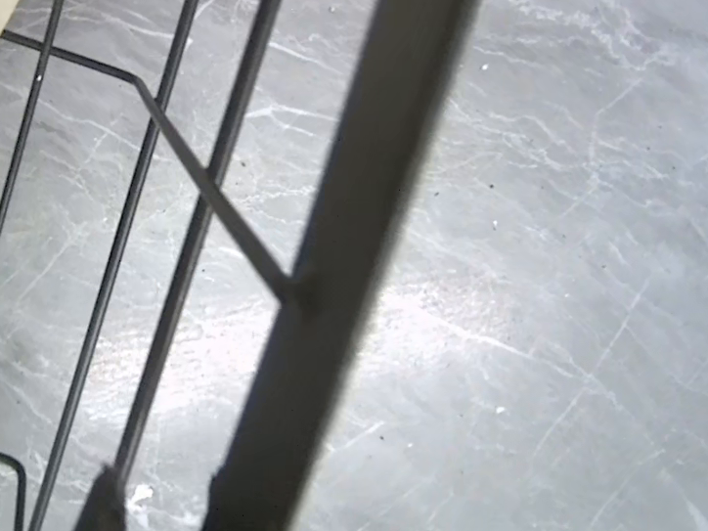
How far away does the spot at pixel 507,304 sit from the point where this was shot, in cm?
26.9cm

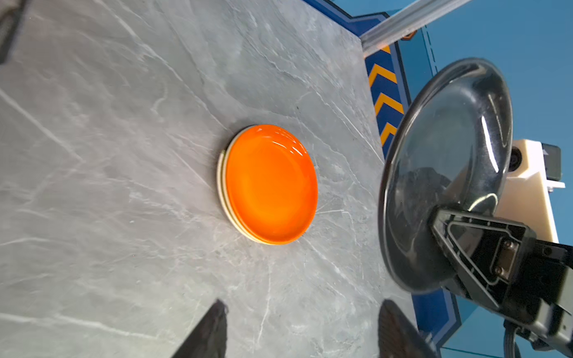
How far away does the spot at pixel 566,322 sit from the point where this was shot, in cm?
17.8cm

